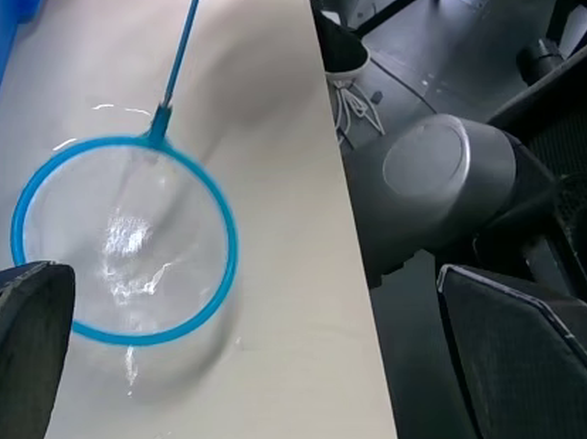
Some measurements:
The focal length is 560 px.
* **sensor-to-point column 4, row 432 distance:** 62 mm
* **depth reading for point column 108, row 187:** 228 mm
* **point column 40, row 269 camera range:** 82 mm
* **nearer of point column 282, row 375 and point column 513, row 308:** Point column 513, row 308
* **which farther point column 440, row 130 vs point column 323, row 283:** Point column 440, row 130
